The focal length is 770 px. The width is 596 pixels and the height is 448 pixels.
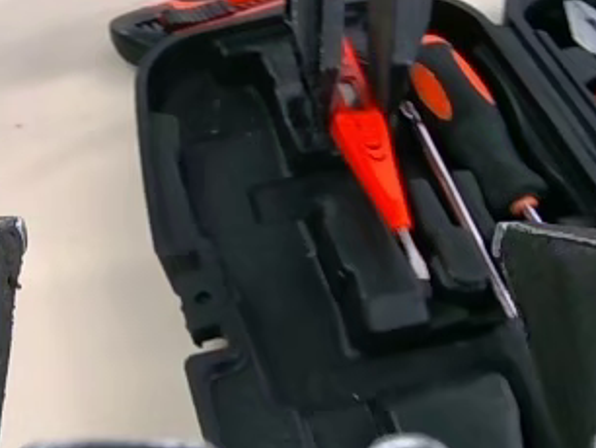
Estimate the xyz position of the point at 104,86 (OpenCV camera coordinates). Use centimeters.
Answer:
(-7.9, -5.7, 31.3)

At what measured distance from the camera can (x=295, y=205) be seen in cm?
26.7

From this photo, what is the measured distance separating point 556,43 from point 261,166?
5.04 inches

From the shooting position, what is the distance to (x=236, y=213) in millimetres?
263

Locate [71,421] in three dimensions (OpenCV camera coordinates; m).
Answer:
(-0.066, 0.057, 0.221)

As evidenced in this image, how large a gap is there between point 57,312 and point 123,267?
1.04 inches

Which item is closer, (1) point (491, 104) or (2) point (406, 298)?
(2) point (406, 298)

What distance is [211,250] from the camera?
23.0 centimetres

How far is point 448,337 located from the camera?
0.235m

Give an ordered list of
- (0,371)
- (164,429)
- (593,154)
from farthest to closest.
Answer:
(593,154)
(164,429)
(0,371)

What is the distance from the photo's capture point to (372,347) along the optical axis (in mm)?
230

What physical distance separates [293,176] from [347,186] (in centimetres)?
2.8

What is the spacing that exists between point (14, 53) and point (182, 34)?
0.281 ft

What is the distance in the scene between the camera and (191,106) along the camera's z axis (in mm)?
289

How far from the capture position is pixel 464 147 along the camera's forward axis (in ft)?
0.884

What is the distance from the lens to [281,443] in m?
0.198

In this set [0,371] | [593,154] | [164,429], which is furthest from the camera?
[593,154]

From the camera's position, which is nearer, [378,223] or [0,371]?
[0,371]

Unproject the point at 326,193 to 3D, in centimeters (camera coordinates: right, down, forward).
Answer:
(0.9, -1.0, 25.3)

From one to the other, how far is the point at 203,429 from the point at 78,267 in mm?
84

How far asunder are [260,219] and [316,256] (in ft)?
0.078

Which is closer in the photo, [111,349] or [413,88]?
[111,349]

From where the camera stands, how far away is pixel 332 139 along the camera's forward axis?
10.60 inches
